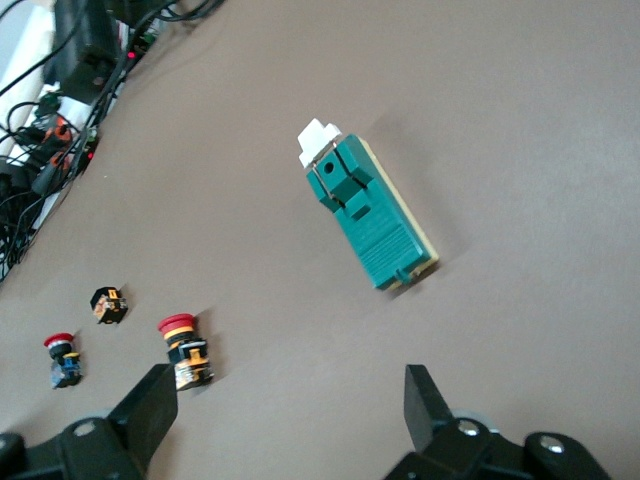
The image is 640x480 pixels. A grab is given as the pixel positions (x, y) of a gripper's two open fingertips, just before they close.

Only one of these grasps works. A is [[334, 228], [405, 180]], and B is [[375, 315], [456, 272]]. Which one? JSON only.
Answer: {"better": "A", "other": "slips"}

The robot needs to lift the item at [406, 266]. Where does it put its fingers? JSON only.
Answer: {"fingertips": [[335, 228], [399, 174]]}

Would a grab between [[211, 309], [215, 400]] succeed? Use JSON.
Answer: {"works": false, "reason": "misses"}

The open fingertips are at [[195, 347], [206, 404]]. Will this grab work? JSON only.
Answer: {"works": false, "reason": "finger_hits_object"}

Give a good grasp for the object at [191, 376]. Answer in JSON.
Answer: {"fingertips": [[193, 307], [195, 394]]}

